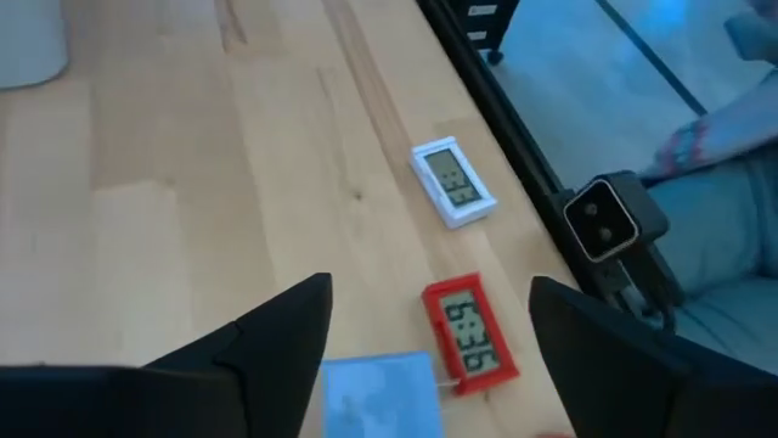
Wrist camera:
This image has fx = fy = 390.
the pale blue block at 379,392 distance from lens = 0.19 meters
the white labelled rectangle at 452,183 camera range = 0.27 meters
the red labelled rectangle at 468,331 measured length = 0.06 meters
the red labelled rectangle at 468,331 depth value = 0.22 meters
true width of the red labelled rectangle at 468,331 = 0.04 meters
